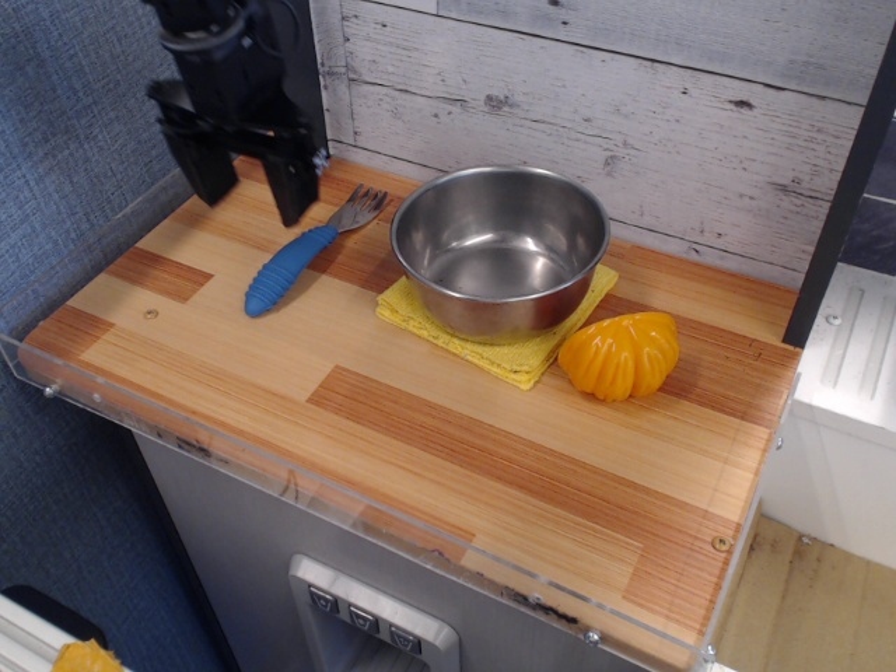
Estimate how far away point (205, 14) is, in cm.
38.1
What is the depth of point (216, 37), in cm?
38.8
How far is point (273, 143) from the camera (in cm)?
43.8
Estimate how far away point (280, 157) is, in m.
0.425
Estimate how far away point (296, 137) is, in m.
0.427
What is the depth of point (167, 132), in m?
0.449
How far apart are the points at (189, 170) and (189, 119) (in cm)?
2.7
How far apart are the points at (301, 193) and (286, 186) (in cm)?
2.5
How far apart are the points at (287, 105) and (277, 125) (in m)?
0.016
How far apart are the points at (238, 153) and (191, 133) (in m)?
0.028
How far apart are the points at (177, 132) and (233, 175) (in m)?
0.052
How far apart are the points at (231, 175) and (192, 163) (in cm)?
3.6
